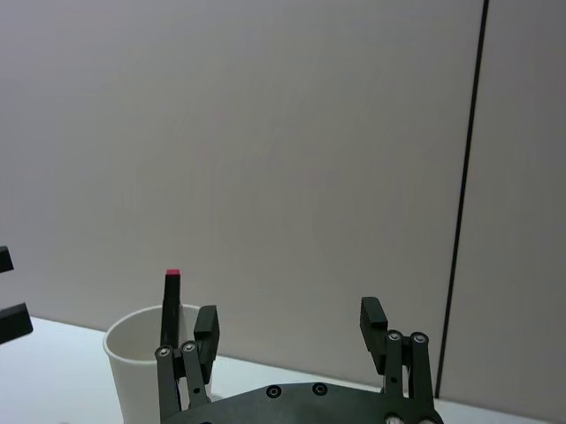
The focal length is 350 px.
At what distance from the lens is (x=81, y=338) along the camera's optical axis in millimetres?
469

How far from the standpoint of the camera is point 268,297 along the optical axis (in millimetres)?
409

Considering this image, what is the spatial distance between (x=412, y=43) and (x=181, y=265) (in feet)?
1.147

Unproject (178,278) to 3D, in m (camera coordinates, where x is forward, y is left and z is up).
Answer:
(0.327, 0.097, -0.062)

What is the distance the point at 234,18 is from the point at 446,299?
35.7 centimetres

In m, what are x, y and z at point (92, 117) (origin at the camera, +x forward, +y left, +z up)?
(0.428, 0.234, 0.117)

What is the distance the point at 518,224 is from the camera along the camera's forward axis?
31.6cm

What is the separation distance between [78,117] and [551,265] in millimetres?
542

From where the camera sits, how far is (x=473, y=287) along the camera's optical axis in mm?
339

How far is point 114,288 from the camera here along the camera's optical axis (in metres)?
0.476

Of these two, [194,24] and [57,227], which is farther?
[57,227]

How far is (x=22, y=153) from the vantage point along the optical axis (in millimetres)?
473

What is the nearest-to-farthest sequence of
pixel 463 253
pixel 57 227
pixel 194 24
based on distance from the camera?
pixel 463 253 < pixel 194 24 < pixel 57 227

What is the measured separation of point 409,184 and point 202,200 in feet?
0.752

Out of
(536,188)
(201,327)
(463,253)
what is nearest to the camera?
(201,327)

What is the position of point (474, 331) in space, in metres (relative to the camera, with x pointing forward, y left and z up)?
(0.348, -0.194, -0.120)

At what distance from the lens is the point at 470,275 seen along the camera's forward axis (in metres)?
0.338

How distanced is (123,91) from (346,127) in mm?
265

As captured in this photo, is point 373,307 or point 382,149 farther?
point 382,149

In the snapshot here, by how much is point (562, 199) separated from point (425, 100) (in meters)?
0.146

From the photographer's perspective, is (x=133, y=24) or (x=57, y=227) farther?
(x=57, y=227)

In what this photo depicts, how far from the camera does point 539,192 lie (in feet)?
1.002

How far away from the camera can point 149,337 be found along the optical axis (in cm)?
31.7
